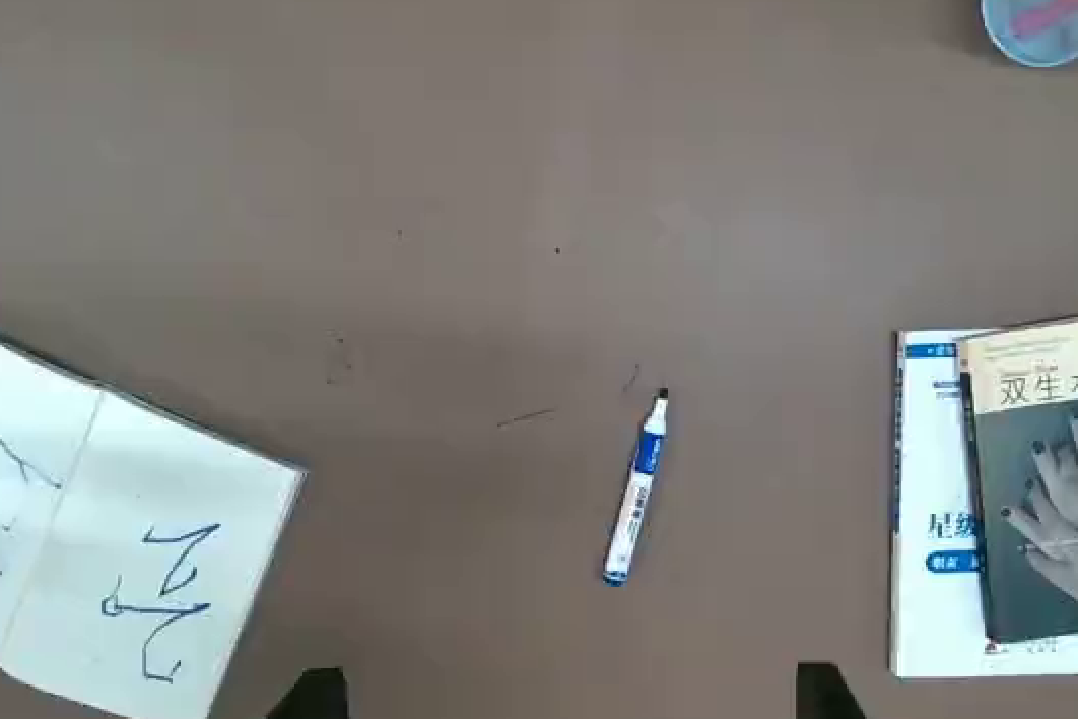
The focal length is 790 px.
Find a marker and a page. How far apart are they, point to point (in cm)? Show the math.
Marker: pixel (630, 518), depth ~ 52.3 cm
Page: pixel (169, 514), depth ~ 52.9 cm
Gap across the image ~ 31.2 cm
Depth gap = 52.9 - 52.3 = 0.6 cm
Total distance = sqrt(gap across the image**2 + depth gap**2) = sqrt(31.2**2 + 0.6**2) = 31.2 cm
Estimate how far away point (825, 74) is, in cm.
50.2
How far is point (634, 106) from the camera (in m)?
0.504
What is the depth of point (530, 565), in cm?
53.9
